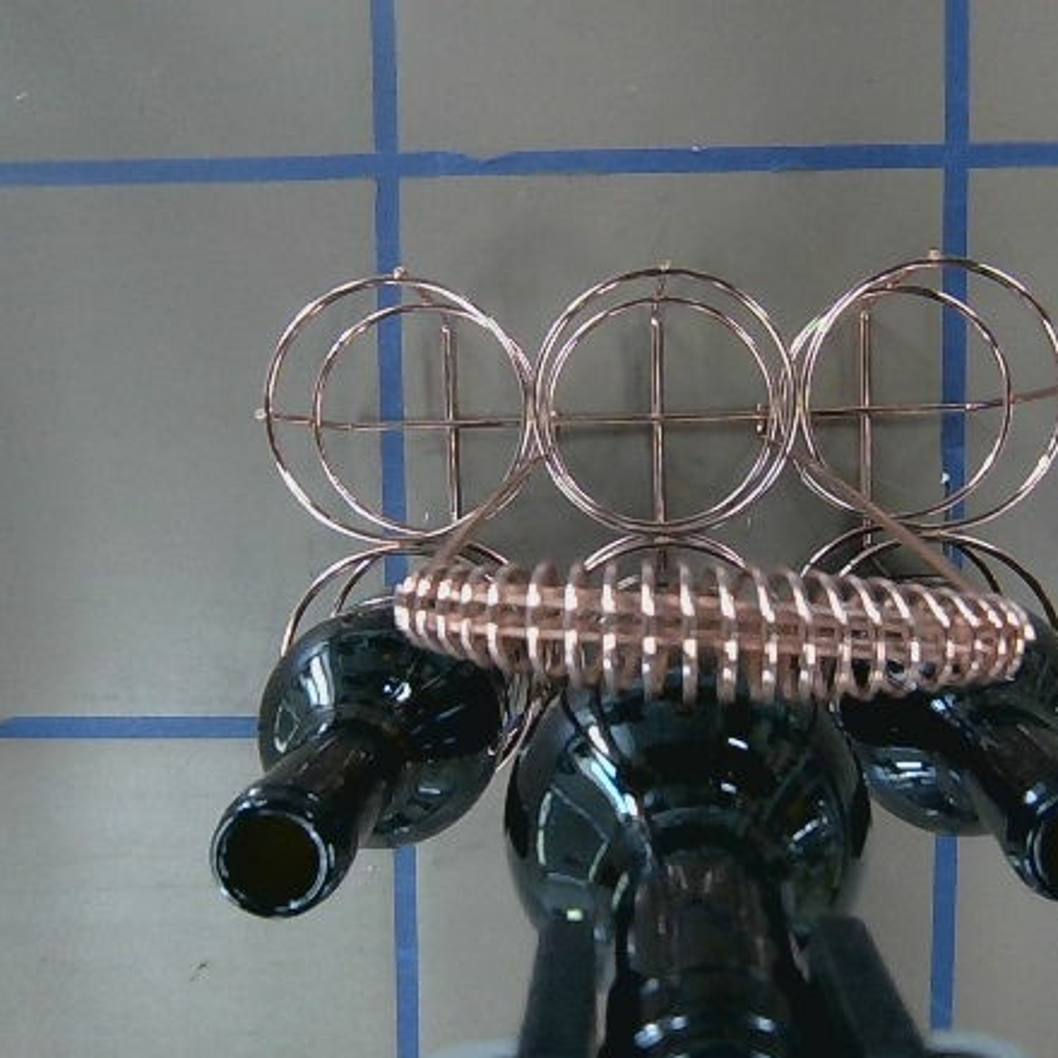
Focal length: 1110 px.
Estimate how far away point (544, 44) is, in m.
0.459
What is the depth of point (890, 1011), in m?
0.125
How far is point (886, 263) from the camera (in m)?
0.465
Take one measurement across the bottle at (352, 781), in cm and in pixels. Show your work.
True size ≈ 6.0 cm
Endpoints: (260, 716), (429, 835)
Apparent size = √((429 − 260)² + (835 − 716)²) = 207 px
